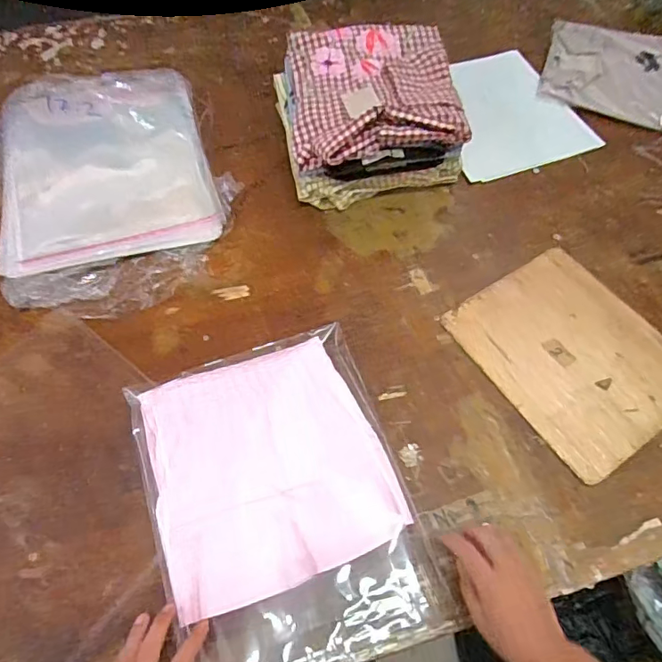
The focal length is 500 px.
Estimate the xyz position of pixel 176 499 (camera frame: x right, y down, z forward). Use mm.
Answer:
(-172, 188, 560)

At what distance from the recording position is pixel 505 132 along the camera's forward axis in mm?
966

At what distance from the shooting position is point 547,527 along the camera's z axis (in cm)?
59.2

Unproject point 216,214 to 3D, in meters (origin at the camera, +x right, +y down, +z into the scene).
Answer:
(-0.177, -0.181, 0.775)

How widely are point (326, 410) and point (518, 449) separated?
24.9cm

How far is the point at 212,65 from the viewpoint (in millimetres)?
974

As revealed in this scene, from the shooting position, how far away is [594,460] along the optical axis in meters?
0.62

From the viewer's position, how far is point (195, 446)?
58.4cm

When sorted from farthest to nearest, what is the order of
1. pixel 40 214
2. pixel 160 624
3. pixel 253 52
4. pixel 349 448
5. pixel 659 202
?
1. pixel 253 52
2. pixel 659 202
3. pixel 40 214
4. pixel 349 448
5. pixel 160 624

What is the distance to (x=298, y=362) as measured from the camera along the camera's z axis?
0.65 metres

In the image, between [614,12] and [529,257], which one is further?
[614,12]

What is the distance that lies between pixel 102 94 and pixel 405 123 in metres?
0.53

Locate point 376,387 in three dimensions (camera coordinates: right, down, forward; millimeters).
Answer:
(61, 75, 670)

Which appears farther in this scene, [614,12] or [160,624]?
[614,12]

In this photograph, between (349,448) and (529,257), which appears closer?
(349,448)

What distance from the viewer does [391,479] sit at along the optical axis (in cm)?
59.1

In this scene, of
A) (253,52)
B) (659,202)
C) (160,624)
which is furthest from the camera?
(253,52)

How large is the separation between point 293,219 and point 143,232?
231 millimetres

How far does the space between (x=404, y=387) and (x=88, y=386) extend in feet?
1.39

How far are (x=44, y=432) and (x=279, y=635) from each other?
0.38m

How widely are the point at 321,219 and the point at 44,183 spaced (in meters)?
0.43

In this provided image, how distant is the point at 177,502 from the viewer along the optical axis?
559 millimetres

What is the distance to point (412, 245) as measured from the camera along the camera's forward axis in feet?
2.59
